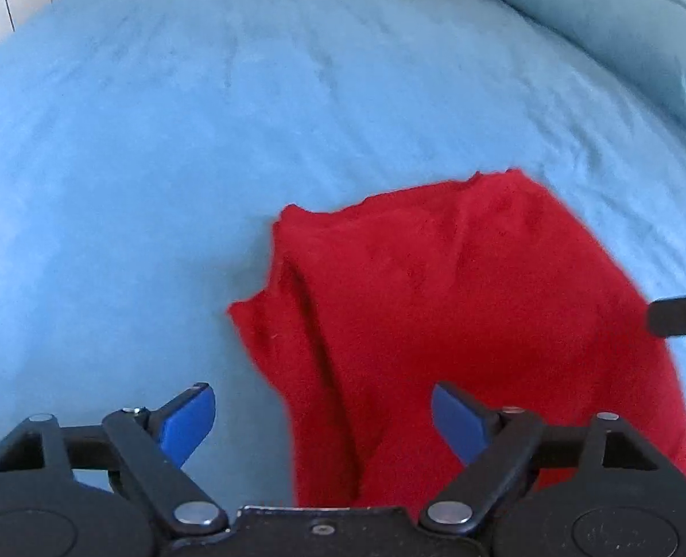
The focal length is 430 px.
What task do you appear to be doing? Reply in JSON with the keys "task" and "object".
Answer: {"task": "possibly picking up or folding fabric", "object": "red cloth"}
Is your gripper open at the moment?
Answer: Yes, it's open.
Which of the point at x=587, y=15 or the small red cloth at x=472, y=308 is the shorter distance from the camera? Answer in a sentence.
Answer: The nearer one is the small red cloth.
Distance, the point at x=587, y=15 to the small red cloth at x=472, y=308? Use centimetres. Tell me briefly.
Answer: About 66.2 cm.
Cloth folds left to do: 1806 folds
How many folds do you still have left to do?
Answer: 1806 folds
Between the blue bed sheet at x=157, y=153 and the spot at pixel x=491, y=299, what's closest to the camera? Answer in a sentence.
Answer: The spot at pixel x=491, y=299 is closest.
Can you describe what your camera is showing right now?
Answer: A crumpled or folded piece of red fabric lies on a soft blue surface, with the two blue-padded fingers of my dark gripper open in front of it.
